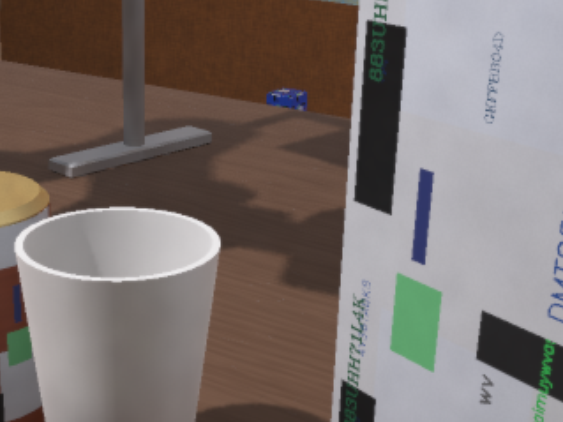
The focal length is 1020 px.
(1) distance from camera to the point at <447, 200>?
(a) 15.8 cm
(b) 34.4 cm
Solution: b
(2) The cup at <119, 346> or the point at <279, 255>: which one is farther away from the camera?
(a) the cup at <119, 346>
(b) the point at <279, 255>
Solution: b
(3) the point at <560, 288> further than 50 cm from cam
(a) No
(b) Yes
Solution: a
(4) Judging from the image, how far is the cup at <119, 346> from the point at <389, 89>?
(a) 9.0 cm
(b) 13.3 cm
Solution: b
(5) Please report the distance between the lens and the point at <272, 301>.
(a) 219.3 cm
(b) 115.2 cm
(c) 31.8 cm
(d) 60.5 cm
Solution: d
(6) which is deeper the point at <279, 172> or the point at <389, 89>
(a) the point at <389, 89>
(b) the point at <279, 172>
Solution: b
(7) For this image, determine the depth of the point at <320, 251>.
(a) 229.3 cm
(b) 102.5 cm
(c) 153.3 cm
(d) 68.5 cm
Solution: d
